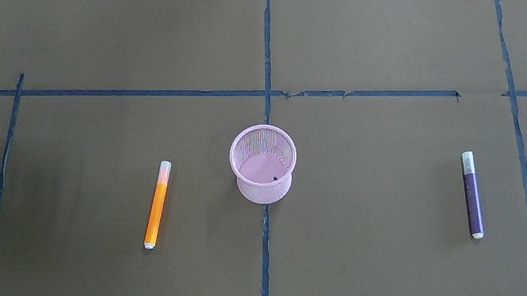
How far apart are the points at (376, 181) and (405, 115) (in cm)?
12.5
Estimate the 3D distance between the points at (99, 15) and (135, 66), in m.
0.12
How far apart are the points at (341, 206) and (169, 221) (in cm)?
25.6
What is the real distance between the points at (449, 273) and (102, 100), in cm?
59.7
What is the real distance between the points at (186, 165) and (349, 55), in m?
0.33
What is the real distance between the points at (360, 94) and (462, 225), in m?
0.26
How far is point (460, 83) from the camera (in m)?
0.91
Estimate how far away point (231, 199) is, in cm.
83.1
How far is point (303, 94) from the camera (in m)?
0.90
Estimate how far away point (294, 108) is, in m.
0.89
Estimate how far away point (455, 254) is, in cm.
80.9
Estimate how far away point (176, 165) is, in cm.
85.3
